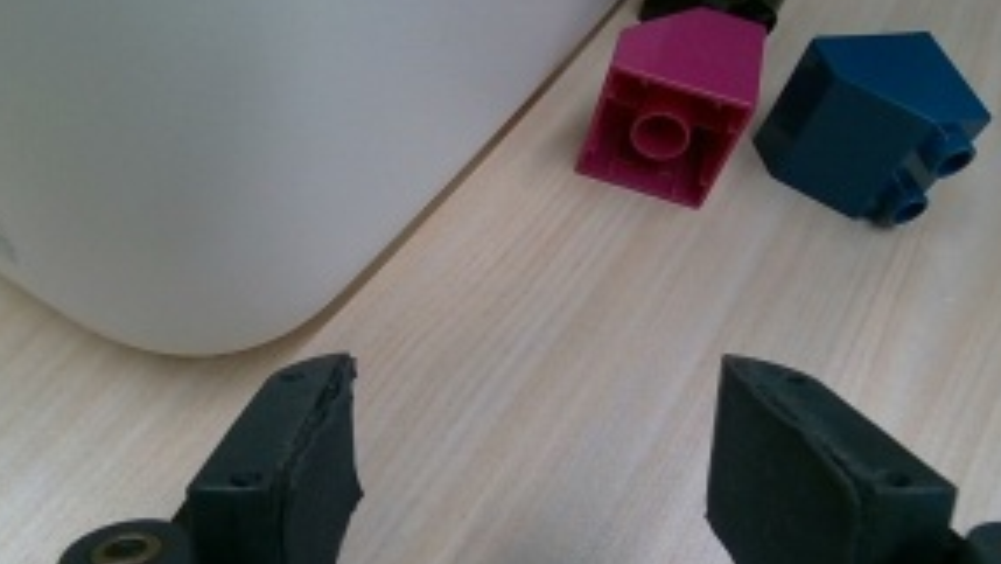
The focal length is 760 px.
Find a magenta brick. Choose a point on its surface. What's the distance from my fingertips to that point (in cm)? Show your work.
Where the fingertips would meet: pixel (536, 429), depth ≈ 11.4 cm
Magenta brick: pixel (677, 106), depth ≈ 16.4 cm
Ahead = object depth − fingertip depth = 16.4 − 11.4 = 5.0 cm
Right of the fingertips ≈ 3.5 cm
Down from the fingertips ≈ -6.6 cm
Distance = √(ahead² + right² + down²) = √(5.0² + 3.5² + (-6.6)²) = 9.0 cm
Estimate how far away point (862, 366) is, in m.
0.167
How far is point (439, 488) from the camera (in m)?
0.142
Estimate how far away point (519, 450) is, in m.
0.147
